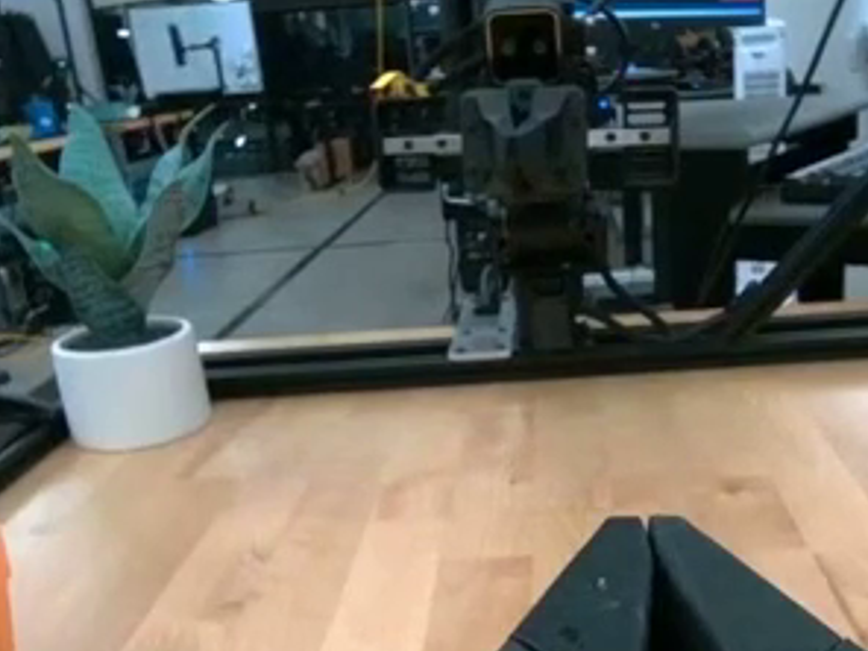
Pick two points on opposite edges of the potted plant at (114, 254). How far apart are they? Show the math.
Actual size ≈ 24.0 cm
Endpoints: (68, 134), (183, 432)
Size in pixels = sqrt((183 - 68)^2 + (432 - 134)^2) = 319 px
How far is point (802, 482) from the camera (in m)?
0.564
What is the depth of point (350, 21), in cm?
587.7
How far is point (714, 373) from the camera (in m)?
0.760
